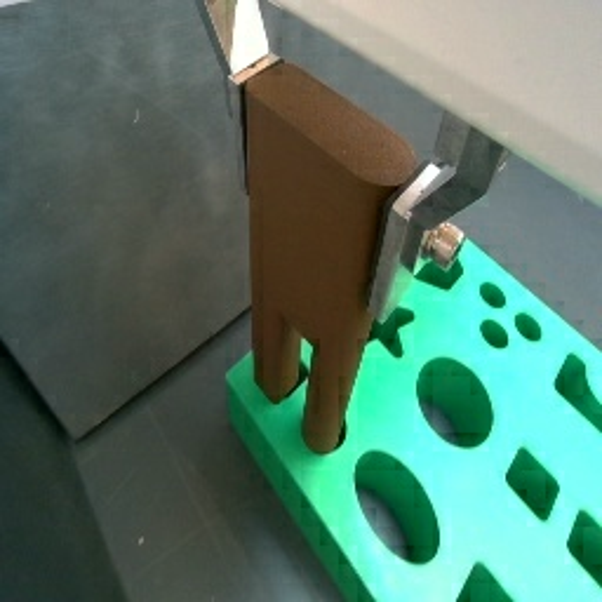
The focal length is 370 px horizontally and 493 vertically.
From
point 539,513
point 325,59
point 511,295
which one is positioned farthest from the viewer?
point 325,59

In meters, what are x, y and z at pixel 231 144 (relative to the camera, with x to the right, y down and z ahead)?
(-0.053, -0.102, 0.314)

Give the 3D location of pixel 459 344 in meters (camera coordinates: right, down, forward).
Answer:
(0.127, 0.023, 0.280)

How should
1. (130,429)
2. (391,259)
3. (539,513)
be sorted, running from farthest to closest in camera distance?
(130,429) → (539,513) → (391,259)

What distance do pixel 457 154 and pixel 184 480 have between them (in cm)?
24.1

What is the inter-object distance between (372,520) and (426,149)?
38.3 centimetres

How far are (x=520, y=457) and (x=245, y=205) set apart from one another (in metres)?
0.26

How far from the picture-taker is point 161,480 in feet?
0.86

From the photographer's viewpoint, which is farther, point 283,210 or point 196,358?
point 196,358

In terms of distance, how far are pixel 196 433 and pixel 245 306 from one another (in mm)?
96

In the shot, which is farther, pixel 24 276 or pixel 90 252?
pixel 90 252

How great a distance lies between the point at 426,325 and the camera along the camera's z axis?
285mm

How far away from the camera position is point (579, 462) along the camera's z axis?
0.24 metres

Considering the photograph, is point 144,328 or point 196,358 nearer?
point 144,328

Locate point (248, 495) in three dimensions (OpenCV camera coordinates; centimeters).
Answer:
(-3.3, 10.2, 26.2)

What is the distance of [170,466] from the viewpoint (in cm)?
26.7

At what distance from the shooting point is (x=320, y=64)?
366mm

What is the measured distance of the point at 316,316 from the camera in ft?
0.51

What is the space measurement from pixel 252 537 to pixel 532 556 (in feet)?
0.56

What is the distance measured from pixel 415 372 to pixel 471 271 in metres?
0.10

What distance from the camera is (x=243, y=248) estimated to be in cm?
32.8

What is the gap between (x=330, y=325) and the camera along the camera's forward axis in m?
0.15

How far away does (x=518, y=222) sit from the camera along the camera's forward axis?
0.44 m
